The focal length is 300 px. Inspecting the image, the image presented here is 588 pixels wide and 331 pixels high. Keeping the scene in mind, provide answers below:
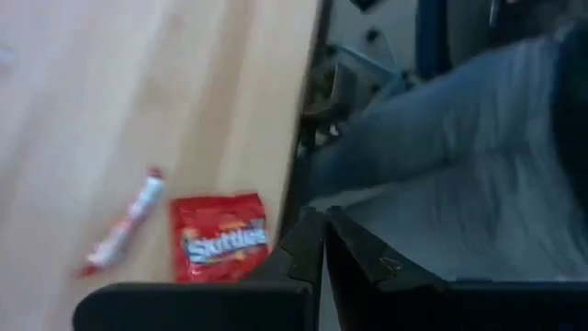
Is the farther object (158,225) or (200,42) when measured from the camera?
(200,42)

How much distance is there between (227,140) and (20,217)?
134 millimetres

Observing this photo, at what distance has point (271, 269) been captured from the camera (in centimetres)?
6.3

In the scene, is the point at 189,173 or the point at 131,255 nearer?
the point at 131,255

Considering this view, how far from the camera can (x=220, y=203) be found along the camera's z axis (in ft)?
0.744

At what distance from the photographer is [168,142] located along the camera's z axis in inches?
8.48

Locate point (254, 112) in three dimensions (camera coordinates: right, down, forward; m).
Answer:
(-0.036, -0.048, 0.257)

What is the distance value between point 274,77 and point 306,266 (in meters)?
0.234

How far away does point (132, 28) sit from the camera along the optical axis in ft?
0.696

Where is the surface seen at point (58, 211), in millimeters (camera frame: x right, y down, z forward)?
(-142, 26, 175)

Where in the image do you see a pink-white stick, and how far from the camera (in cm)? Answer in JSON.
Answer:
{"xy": [124, 225], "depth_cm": 19.3}

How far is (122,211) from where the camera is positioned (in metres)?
0.193

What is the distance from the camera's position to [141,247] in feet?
0.645

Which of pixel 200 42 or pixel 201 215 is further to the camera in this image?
pixel 200 42

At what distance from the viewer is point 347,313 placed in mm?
75

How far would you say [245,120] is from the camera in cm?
25.1

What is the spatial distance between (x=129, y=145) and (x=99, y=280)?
8.7 centimetres

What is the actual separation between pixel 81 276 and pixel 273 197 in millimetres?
141
